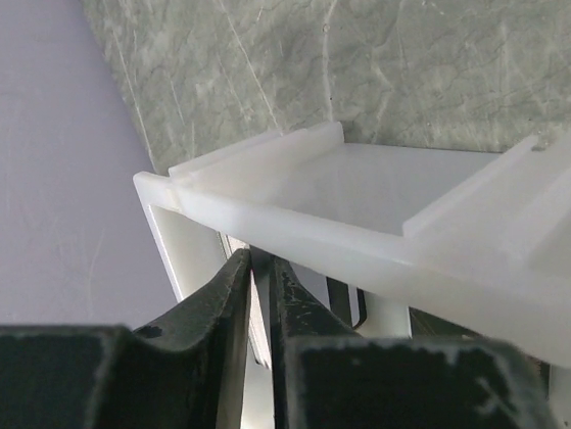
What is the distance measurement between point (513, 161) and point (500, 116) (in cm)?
1.9

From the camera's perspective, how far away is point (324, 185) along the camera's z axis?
0.432ft

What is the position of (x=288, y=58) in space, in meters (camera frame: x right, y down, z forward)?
(0.001, -0.068, 0.174)

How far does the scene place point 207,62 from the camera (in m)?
0.223

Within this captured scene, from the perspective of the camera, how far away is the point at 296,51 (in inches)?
6.64

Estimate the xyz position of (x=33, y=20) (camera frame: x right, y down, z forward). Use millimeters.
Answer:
(-215, -165, 331)

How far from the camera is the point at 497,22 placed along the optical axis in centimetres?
10.9

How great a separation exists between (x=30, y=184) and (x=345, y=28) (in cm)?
29.3

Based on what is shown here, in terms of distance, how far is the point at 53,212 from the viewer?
12.92 inches

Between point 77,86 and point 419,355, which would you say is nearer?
point 419,355

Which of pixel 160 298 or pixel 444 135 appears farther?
pixel 160 298

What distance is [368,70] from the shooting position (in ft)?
0.480

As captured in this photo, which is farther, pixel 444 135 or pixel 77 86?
pixel 77 86

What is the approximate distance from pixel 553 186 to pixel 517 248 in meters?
0.028

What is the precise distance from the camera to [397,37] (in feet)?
0.433

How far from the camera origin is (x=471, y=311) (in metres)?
0.068

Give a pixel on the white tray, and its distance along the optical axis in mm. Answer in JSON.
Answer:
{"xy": [290, 218], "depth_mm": 95}

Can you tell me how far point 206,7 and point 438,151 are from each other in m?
0.143
